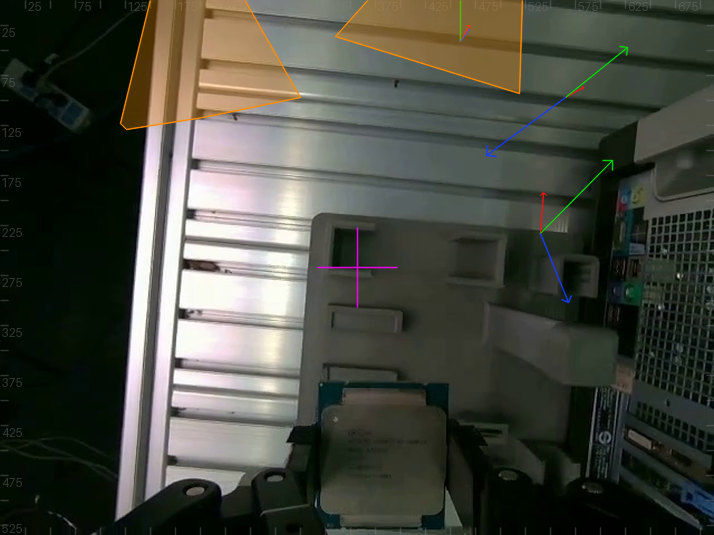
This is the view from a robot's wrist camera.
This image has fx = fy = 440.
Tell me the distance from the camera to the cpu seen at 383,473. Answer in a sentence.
The range from the camera to the cpu seen at 383,473 is 143 mm.
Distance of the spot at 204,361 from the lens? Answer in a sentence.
Along the camera's viewing axis, the spot at 204,361 is 352 mm out.
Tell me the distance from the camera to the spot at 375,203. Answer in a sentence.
In this image, the depth of the spot at 375,203 is roughly 350 mm.
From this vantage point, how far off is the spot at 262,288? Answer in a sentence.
The spot at 262,288 appears at a camera distance of 350 mm.
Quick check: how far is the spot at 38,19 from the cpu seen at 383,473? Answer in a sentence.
Between the spot at 38,19 and the cpu seen at 383,473, the distance is 1492 mm.
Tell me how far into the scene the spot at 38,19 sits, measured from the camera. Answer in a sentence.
The spot at 38,19 is at a depth of 1139 mm.
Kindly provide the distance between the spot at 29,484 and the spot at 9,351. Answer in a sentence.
The spot at 9,351 lies at a distance from the spot at 29,484 of about 360 mm.
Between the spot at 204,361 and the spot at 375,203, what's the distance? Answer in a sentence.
distance from the spot at 204,361 to the spot at 375,203 is roughly 186 mm
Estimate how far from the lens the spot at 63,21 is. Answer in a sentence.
The distance from the camera to the spot at 63,21 is 1142 mm.
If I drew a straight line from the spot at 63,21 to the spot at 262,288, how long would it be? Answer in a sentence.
The distance of the spot at 63,21 from the spot at 262,288 is about 1249 mm.
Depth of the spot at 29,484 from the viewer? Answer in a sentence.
The image puts the spot at 29,484 at a depth of 1166 mm.
